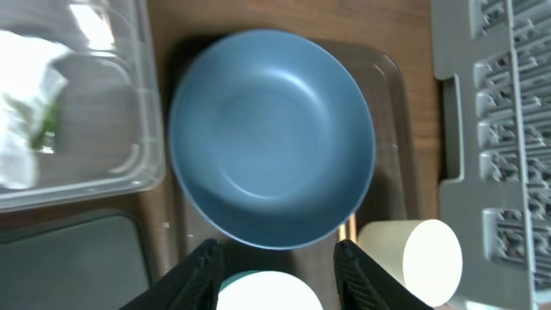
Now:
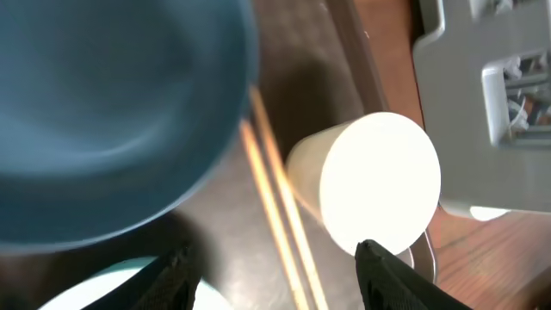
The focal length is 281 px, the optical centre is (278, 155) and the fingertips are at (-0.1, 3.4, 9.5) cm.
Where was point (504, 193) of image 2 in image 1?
[491, 294]
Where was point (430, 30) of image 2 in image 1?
[452, 177]
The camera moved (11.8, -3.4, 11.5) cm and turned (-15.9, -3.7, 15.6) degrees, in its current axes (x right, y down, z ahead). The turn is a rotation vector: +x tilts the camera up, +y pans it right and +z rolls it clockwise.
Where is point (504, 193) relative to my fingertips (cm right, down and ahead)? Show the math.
Same point in image 1: (491, 294)
Lens distortion: small
Corrected for the turn = (491, 294) rotated by (15.9, 3.7, -15.6) degrees = (525, 151)
Shift in y = 151 − 193 = -42 px
Pixels from centre = 151 − 155 = -4 px
Depth = (focal length × move down − pixels from centre × move ahead) / shift = (281 × (-3.4) − (-4) × 11.5) / (-42) = (-955.4 − (-46)) / (-42) = -909.4 / (-42) = 21.7 cm
Right of the camera ≈ 17.7 cm
Down from the camera ≈ 3.0 cm
Offset = (right, down, depth) − fingertips = (17.7, 3.0, 21.7) − (-0.1, 3.4, 9.5) = (17.8, -0.4, 12.2) cm
Would closing now pinch that exact spot? no
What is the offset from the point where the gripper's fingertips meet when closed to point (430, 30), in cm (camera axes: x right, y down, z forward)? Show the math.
Same point in image 1: (452, 177)
Lens distortion: small
Corrected for the turn = (452, 177) rotated by (15.9, 3.7, -15.6) degrees = (475, 43)
Shift in x = 475 − 430 = 45 px
Pixels from centre = 475 − 278 = 197 px
Depth = (focal length × move right − pixels from centre × move ahead) / shift = (281 × 11.8 − 197 × 11.5) / 45 = (3315.8 − 2265.5) / 45 = 1050.3 / 45 = 23.3 cm
Right of the camera ≈ 12.8 cm
Down from the camera ≈ -10.5 cm
Offset = (right, down, depth) − fingertips = (12.8, -10.5, 23.3) − (-0.1, 3.4, 9.5) = (12.9, -13.9, 13.8) cm
Would closing now pinch that exact spot? no
